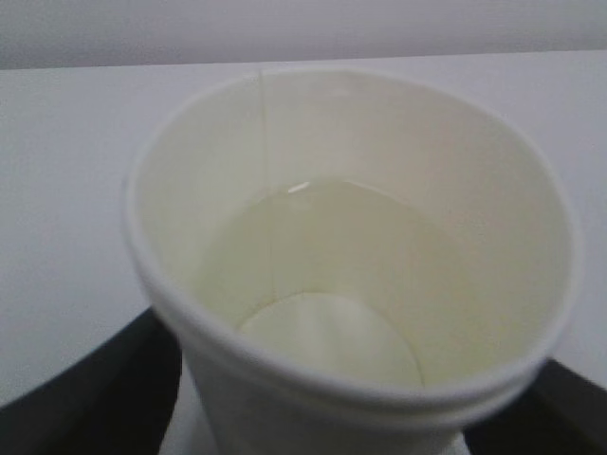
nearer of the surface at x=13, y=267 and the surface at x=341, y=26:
surface at x=13, y=267
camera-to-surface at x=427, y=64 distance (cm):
31.3
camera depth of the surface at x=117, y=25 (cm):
30.5
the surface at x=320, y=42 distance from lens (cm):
32.7
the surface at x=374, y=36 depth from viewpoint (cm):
32.9
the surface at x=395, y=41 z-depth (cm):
33.4
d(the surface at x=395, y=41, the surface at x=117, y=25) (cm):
18.8
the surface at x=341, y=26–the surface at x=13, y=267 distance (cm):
24.9
